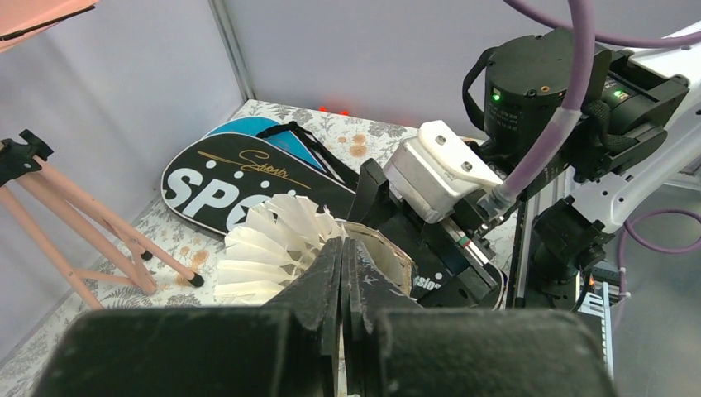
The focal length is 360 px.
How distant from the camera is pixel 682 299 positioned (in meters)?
0.530

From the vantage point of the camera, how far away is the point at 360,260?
0.114m

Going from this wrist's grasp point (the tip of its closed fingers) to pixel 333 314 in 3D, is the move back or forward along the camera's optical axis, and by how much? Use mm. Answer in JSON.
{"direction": "back", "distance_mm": 74}

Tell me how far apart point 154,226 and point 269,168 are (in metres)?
0.255

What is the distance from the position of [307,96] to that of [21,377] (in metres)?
0.762

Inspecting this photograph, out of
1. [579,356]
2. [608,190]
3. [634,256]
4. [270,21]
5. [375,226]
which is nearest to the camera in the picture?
[579,356]

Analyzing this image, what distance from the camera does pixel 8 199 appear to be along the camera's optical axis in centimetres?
38.5

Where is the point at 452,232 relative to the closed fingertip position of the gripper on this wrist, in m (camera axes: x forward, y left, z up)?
(0.072, -0.065, 0.000)

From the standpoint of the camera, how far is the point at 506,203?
0.170 meters

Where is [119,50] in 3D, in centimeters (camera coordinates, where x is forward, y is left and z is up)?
(62.3, 41.3, 26.8)

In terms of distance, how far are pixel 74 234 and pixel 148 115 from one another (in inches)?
10.25

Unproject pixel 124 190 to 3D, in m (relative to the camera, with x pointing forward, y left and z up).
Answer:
(0.695, 0.450, 0.023)

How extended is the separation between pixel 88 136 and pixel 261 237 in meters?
0.603

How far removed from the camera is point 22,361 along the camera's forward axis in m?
0.552

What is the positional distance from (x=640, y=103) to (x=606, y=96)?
2.1 centimetres

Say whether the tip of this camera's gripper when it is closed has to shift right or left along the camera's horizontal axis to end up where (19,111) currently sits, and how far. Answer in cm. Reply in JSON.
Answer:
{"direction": "left", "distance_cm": 48.0}

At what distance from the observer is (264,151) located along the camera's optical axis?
766mm

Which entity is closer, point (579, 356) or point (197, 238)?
point (579, 356)

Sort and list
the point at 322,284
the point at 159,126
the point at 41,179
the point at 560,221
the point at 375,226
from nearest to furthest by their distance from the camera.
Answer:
the point at 322,284
the point at 375,226
the point at 41,179
the point at 560,221
the point at 159,126

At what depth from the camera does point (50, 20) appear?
33.6cm

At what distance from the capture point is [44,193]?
410 millimetres

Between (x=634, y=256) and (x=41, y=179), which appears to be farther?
(x=634, y=256)

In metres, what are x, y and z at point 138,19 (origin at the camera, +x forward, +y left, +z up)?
(0.641, 0.390, 0.334)

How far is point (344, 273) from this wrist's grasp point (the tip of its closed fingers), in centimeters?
4.6

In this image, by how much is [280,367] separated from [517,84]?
0.695 ft

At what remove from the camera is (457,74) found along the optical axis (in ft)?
2.373

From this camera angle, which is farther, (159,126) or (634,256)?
(159,126)
